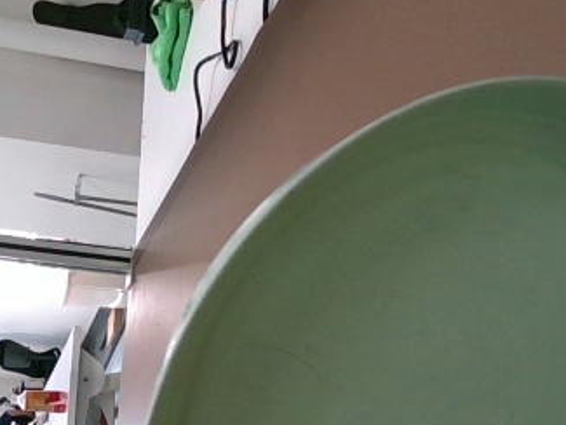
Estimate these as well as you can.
Is the distance from the camera to the spot at [223, 326] smaller than the distance from the camera to the spot at [155, 117]? True or false?

True.

I need to know: is the spot at [192, 349] over 3 in from the camera? True or false?

True.

What's the z-distance of the spot at [269, 26] from the camera, in inches?

Approximately 26.6 in.

What's the range from the camera to the spot at [397, 46], in inches?

Approximately 17.1 in.

Tell me the distance from the viewpoint to the spot at [310, 218]. I need it in inches.

Approximately 6.2 in.

Tell me how far into the scene the spot at [286, 314] sits, measured from the camera. I need it in inches.

Approximately 6.5 in.

What's the spatial distance between the spot at [397, 46] and the spot at [155, 117], in inches?

Approximately 33.8 in.

